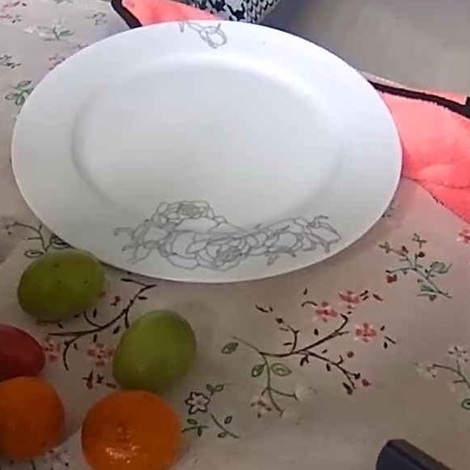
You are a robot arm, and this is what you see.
Since the orange near column 131, row 435 won't move, the green jujube must go to the right in the image to meet it.
In the photo, the orange near column 131, row 435 appears, relative to the red cherry tomato near column 6, row 350, more to the right.
The displacement taking the orange near column 131, row 435 to the white plate near column 106, row 81, expressed in the camera's left/right, up/down and forward/back, is 2.6 centimetres left, 17.4 centimetres up and 14.4 centimetres forward.
Against the white plate near column 106, row 81, in depth from the camera, the red cherry tomato near column 6, row 350 is closer.
